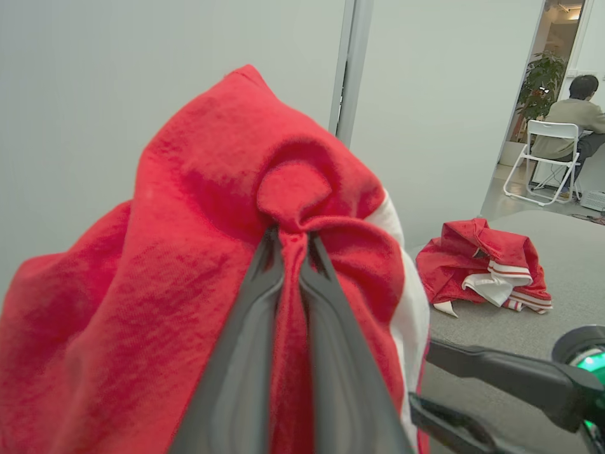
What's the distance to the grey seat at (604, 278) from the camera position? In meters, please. It's 0.623 meters away.
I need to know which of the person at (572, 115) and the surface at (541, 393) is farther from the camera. The person at (572, 115).
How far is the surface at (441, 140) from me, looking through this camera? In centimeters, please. 107.4 centimeters, roughly.
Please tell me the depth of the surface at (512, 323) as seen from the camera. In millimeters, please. That's 468 millimeters.
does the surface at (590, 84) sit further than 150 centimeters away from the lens Yes
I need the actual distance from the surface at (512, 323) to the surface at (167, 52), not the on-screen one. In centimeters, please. Close to 66.6 centimeters.
